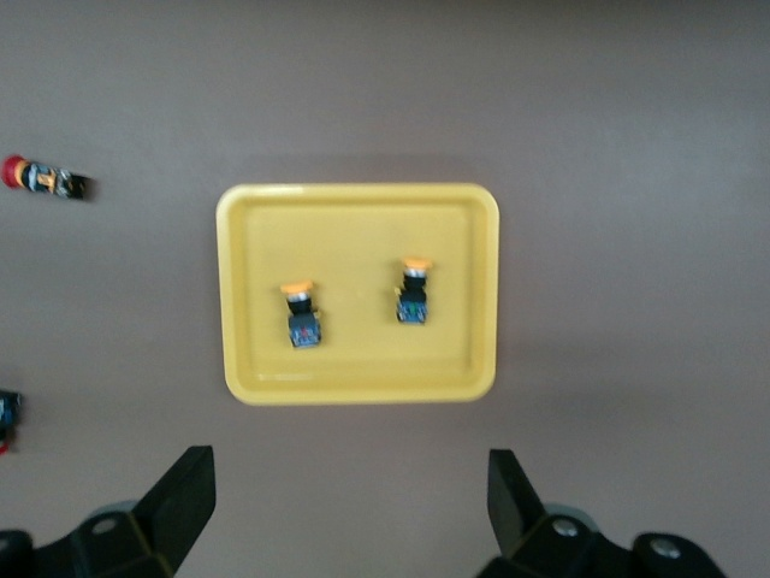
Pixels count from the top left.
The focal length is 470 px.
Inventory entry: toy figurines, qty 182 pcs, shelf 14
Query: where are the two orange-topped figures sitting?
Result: in the yellow tray
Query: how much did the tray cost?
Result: can't tell from the photo
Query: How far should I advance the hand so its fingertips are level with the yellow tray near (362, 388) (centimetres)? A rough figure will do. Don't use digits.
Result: forty-one centimetres
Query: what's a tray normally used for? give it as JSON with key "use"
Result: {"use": "holding or carrying small items"}
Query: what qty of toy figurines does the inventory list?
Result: The inventory lists 182 pcs of toy figurines.
